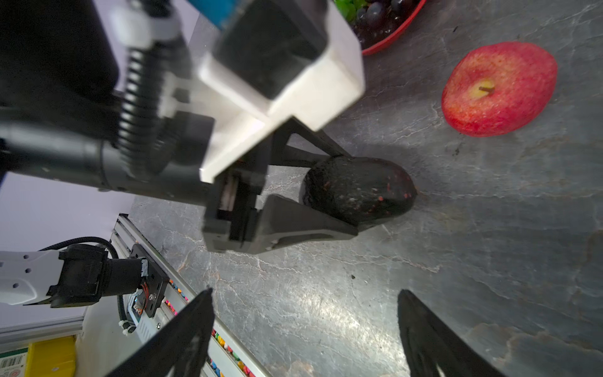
Input: After a vertical cut through the gripper's center, which piece, right or left, should I keep to get rid of the red apple?
Output: left
Input: Sweeping your eyes across from the left edge, would the red apple be seen before or after the midpoint?
Output: after
